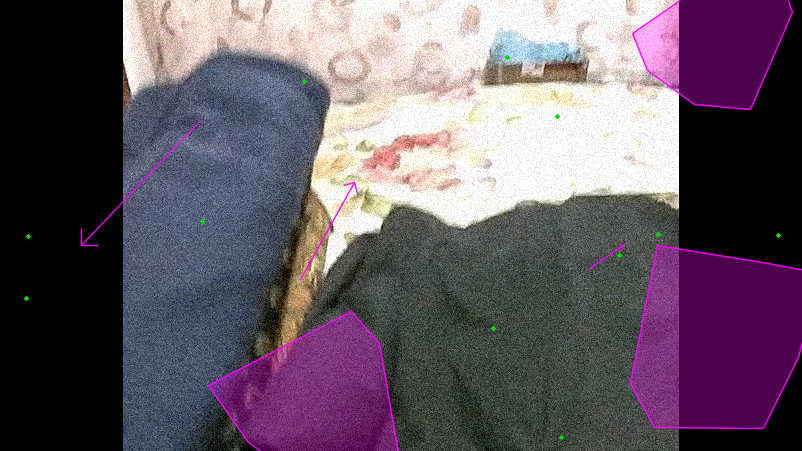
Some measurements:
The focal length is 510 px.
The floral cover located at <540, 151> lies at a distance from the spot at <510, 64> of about 891 mm.
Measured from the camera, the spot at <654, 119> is 1080 mm away.
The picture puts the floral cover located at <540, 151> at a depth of 985 mm.
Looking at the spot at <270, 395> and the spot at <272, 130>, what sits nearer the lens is the spot at <270, 395>.
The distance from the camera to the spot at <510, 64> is 1755 mm.
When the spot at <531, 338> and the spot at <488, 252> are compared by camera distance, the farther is the spot at <488, 252>.
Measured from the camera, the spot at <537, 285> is 198 mm away.
